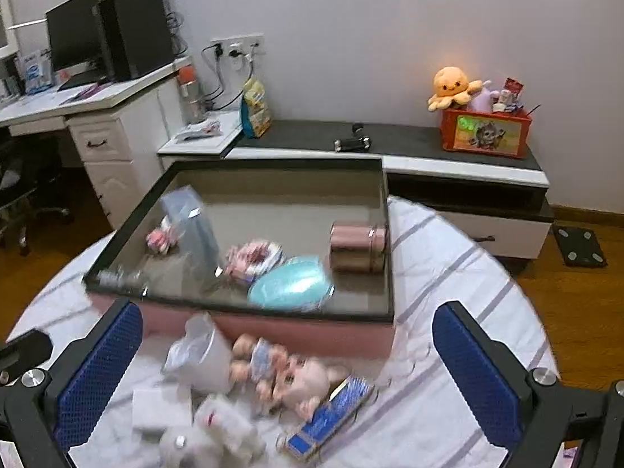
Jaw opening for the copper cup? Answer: I'd say 52 mm.
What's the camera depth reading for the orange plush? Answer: 1057 mm or so.
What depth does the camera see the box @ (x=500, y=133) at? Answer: It's about 1045 mm away.
